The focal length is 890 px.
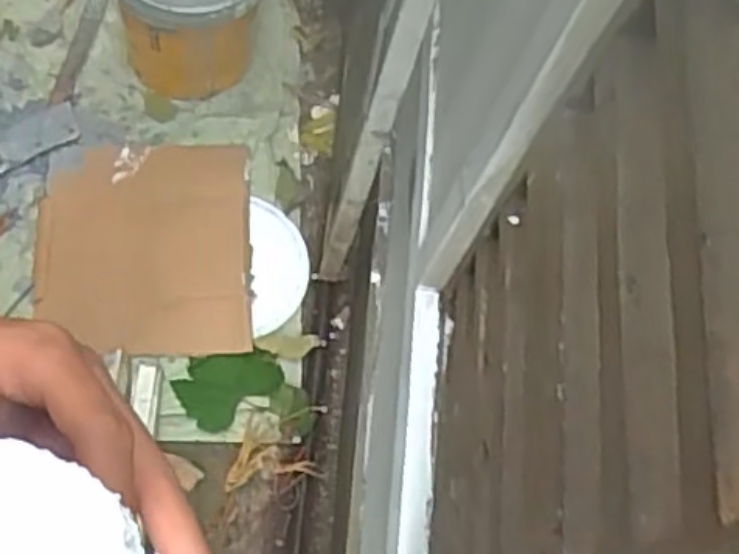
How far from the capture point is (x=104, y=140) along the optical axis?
166.6cm

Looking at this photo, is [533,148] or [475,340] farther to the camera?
[475,340]

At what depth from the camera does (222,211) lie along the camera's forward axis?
166.4 centimetres

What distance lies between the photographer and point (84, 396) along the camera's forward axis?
0.911 ft

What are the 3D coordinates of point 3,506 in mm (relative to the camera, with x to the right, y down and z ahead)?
(-107, 67, 249)

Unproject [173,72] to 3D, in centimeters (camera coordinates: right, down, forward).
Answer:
(-38.5, -40.1, 168.5)

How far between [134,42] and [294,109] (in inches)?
13.53

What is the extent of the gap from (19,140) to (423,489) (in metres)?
1.070

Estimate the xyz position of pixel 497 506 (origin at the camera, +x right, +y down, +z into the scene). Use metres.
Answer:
(0.097, 0.182, 0.749)

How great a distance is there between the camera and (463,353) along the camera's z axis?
94.6cm

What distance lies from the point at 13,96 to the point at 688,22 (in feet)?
4.666

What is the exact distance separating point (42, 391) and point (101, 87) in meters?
1.537

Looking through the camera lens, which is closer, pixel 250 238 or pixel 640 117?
pixel 640 117

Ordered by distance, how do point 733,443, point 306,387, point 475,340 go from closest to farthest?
point 733,443
point 475,340
point 306,387

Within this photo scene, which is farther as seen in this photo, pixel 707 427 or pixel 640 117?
pixel 640 117

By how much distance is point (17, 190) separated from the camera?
1.593 meters

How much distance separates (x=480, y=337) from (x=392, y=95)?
0.343m

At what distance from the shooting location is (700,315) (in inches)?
18.09

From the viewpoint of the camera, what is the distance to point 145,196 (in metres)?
1.640

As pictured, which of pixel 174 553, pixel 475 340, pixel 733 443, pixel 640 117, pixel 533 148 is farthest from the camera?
pixel 475 340

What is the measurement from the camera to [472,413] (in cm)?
88.6

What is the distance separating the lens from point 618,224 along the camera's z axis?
1.862 ft

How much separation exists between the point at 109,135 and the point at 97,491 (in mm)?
1556
